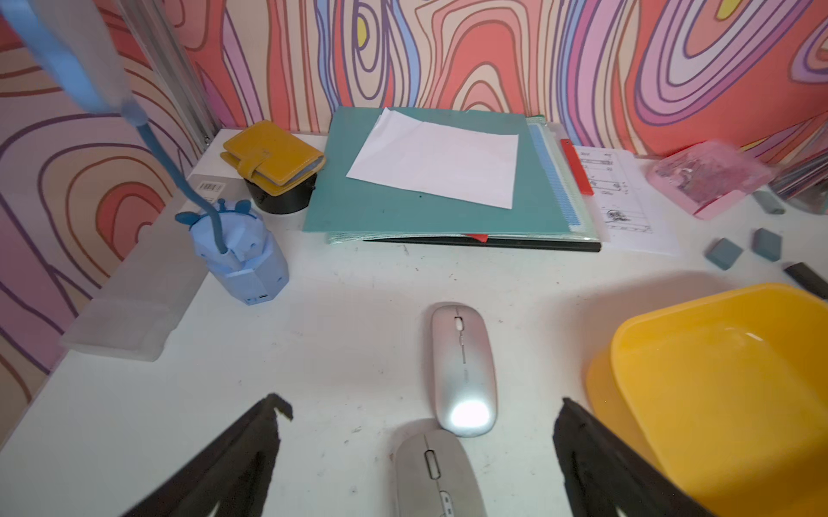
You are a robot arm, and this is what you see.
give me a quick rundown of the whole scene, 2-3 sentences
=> A white table against a colourful swirly-patterned backdrop, with two computer mice end to end near the gripper's dark fingers. At the back there's a stack of teal folders with a blank sheet on top, and a blue lamp-like item with small ears and a yellow wallet-like item to the left. A yellow bin is on the right, with a pink translucent box and a few small grey blocks behind it.
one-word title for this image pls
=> Desktop
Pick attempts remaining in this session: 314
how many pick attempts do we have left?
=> 314 pick attempts
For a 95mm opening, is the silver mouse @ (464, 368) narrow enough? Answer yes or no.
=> yes
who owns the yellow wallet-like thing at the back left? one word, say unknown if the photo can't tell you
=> Unknown
